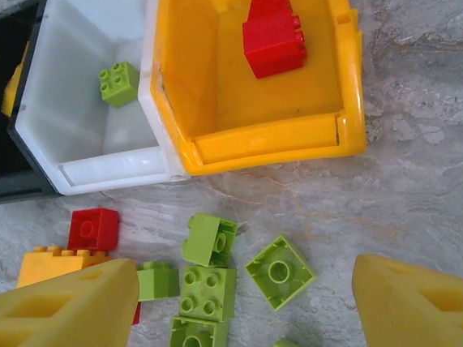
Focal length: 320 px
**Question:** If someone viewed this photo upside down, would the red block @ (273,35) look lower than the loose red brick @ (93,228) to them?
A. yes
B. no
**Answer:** A

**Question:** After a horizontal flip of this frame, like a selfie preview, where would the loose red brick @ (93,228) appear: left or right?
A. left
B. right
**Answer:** B

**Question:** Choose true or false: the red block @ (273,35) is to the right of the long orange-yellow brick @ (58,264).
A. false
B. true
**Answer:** B

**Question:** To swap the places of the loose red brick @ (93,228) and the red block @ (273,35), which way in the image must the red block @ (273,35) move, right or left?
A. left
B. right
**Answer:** A

